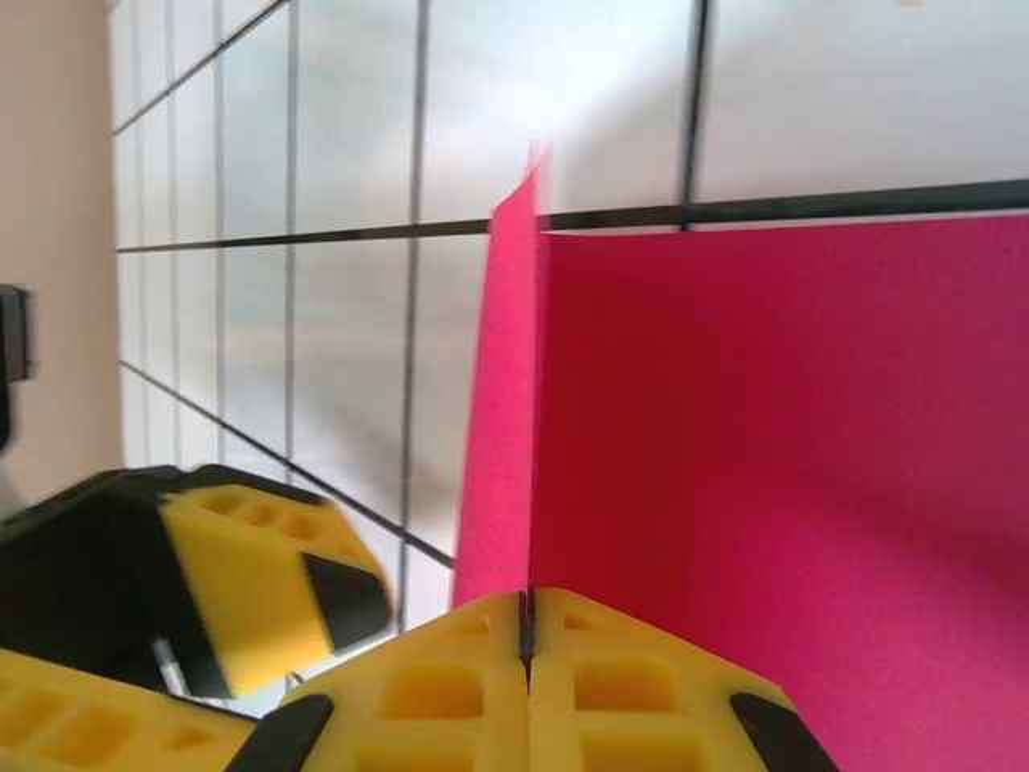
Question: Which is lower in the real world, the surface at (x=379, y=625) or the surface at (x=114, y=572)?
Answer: The surface at (x=379, y=625).

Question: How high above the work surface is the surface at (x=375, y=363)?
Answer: Approx. 0.0 centimeters.

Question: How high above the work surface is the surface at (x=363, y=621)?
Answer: Approx. 4.1 centimeters.

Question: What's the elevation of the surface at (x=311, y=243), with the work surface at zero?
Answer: Approx. 0.0 centimeters.

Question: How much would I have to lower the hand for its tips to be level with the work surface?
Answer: Approx. 4.9 centimeters.

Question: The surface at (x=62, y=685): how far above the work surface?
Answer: Approx. 10.1 centimeters.

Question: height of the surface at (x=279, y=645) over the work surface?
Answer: Approx. 5.3 centimeters.

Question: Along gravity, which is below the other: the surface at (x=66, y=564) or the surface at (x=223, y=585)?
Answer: The surface at (x=223, y=585).

